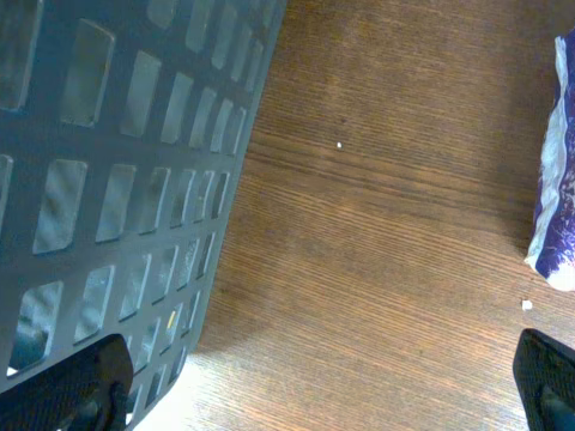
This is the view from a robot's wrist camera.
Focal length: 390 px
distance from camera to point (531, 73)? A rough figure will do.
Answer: around 22 centimeters
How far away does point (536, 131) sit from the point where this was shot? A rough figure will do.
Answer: around 22 centimeters
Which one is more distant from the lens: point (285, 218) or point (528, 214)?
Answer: point (285, 218)
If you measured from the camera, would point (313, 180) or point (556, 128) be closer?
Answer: point (556, 128)
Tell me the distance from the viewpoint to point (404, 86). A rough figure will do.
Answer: around 24 centimeters
